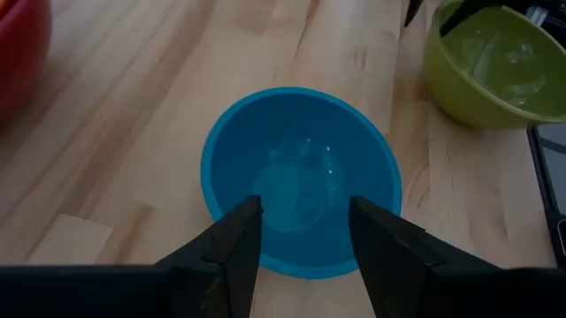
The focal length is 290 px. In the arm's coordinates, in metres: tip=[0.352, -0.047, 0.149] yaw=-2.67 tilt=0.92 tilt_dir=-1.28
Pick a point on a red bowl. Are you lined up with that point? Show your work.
Red bowl: at (22, 44)
Spot straight below the gripper: (269, 261)
Gap right in the image ≈ -0.177 m
Gap up in the image ≈ 0.125 m
Image right, in the arm's axes = (cos(yaw), sin(yaw)) = (cos(-2.67), sin(-2.67)) = (-0.891, -0.454)
Image up, in the arm's axes = (-sin(yaw), cos(yaw)) = (0.454, -0.891)
Move = gap right * image right + gap up * image up = -0.177 * (-0.891, -0.454) + 0.125 * (0.454, -0.891) = (0.214, -0.031) m
New position = tip + move = (0.352, -0.047) + (0.214, -0.031) = (0.566, -0.078) m
Distance to move = sqrt(0.214^2 + (-0.031)^2) = 0.216 m
Lined up (within 0.02 m)? 0.216 >= 0.02, so no
